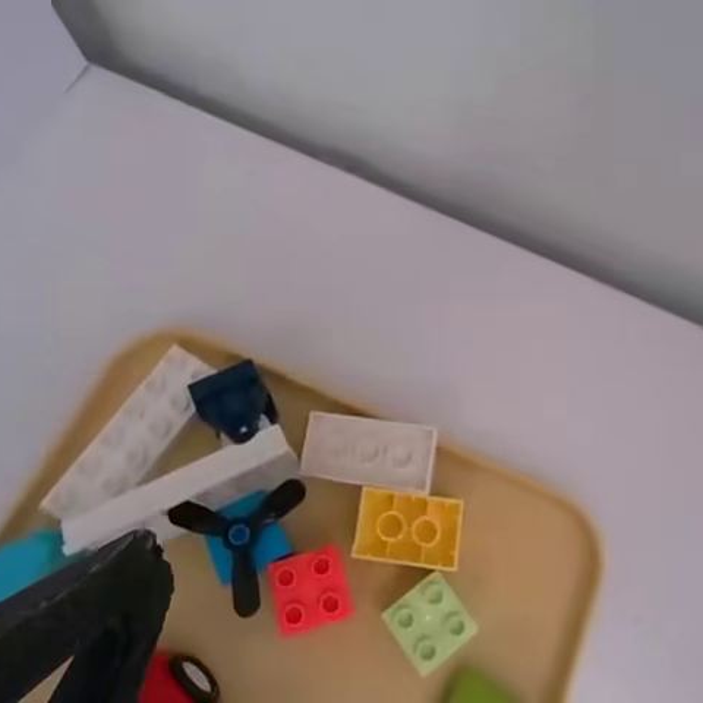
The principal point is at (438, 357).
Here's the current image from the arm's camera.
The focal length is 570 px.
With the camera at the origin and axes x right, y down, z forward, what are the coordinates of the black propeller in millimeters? (-89, 77, 257)
